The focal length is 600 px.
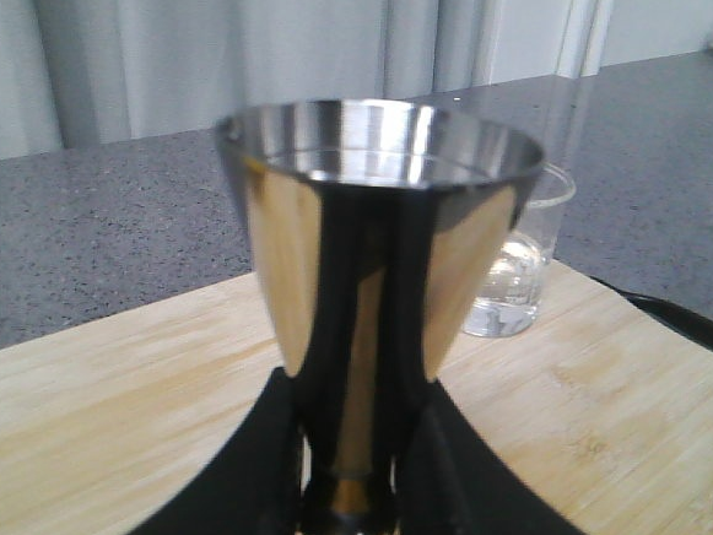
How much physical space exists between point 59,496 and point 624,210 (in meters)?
0.36

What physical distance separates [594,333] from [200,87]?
0.36m

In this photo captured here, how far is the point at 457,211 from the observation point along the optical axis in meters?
0.07

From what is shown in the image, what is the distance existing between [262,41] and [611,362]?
1.324ft

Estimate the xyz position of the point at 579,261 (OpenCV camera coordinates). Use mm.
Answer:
(123, -3, 335)

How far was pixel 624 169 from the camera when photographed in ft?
1.52

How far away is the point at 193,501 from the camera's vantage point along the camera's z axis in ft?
0.22

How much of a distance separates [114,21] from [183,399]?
1.076 feet

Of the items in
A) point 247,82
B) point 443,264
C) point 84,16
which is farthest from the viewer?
point 247,82

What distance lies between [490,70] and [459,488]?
65.2cm

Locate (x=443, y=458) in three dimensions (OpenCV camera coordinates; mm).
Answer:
(11, 25, 80)

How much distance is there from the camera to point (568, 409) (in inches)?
8.24

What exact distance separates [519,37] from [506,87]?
0.06 m

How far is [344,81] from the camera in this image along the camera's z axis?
556 mm

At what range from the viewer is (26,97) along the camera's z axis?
404 mm

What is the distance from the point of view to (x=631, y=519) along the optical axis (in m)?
0.17

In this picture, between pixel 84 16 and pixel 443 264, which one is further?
pixel 84 16

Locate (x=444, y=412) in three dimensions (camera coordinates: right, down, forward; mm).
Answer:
(13, 21, 90)

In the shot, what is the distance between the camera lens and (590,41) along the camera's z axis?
0.72 metres

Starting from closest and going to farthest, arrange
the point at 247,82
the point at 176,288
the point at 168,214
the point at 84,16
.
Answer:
the point at 176,288 < the point at 168,214 < the point at 84,16 < the point at 247,82

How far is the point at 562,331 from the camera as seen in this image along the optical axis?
247 millimetres

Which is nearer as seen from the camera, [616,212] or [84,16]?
[616,212]

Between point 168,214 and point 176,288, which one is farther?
point 168,214
